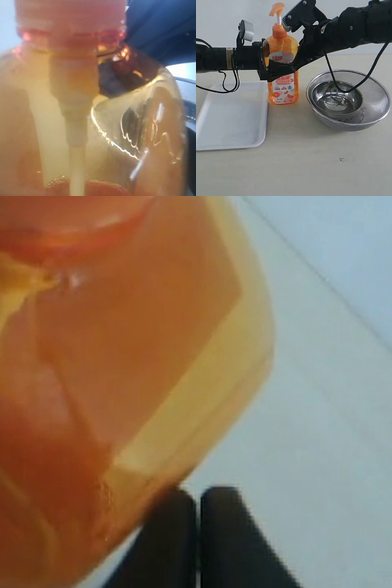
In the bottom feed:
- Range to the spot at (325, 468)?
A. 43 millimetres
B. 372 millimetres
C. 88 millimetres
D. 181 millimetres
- B. 372 millimetres
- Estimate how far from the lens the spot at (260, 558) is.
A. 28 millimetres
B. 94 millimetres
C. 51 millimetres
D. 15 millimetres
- B. 94 millimetres
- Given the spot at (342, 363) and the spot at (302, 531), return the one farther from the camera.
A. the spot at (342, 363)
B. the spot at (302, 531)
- A. the spot at (342, 363)
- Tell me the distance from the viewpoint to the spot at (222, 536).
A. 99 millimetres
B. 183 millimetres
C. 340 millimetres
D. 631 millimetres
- A. 99 millimetres
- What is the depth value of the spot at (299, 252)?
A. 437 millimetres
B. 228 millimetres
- A. 437 millimetres
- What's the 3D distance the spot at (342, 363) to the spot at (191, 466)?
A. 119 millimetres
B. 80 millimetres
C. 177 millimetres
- A. 119 millimetres
